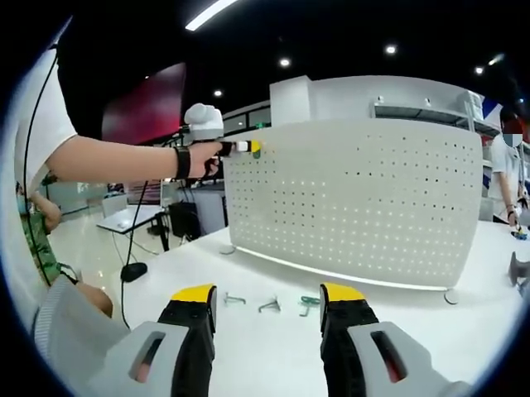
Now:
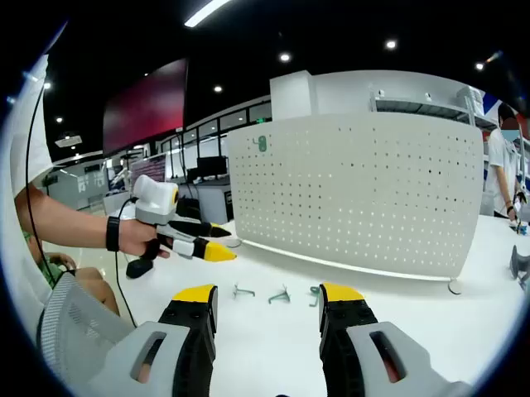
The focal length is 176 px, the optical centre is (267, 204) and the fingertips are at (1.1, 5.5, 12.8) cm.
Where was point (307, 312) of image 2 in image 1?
[298, 321]
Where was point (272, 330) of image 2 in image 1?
[261, 339]
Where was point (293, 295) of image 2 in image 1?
[283, 304]
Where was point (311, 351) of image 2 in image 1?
[305, 357]
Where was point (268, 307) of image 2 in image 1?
[258, 315]
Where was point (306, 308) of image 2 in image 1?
[297, 318]
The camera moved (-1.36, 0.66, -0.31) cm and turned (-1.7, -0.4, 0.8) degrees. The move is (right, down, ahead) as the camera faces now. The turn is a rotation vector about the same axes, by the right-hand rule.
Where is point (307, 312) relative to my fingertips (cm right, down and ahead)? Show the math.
Same point in image 1: (298, 321)
Lens distortion: too large to triangulate
Depth by eye: about 27.7 cm
Right of the camera: about 7.4 cm
Down from the camera: about 20.1 cm
Offset = (right, down, depth) - fingertips = (7.4, 20.1, 27.7) - (1.1, 5.5, 12.8) = (6.3, 14.6, 14.9) cm
Between the fingers? no
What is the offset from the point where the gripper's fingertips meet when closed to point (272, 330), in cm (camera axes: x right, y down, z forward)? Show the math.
Same point in image 1: (261, 339)
Lens distortion: too large to triangulate
Depth by eye: about 24.3 cm
Right of the camera: about 0.7 cm
Down from the camera: about 21.5 cm
Offset = (right, down, depth) - fingertips = (0.7, 21.5, 24.3) - (1.1, 5.5, 12.8) = (-0.4, 16.0, 11.5) cm
Between the fingers? no
